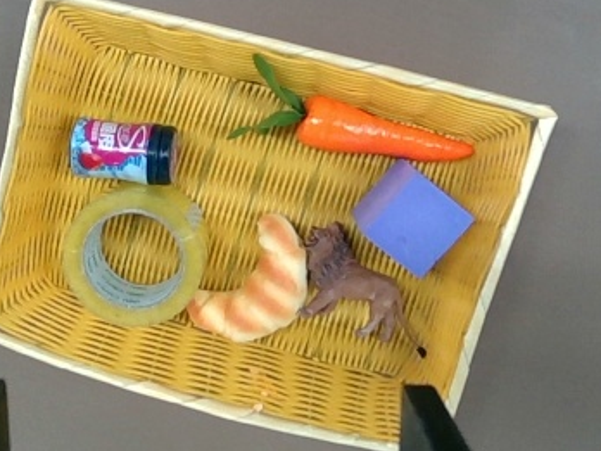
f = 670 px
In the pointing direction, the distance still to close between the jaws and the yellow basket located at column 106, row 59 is 398 mm.
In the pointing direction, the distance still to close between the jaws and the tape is 366 mm.
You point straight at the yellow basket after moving 107 mm to the left and 94 mm up.
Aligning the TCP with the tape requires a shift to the left.
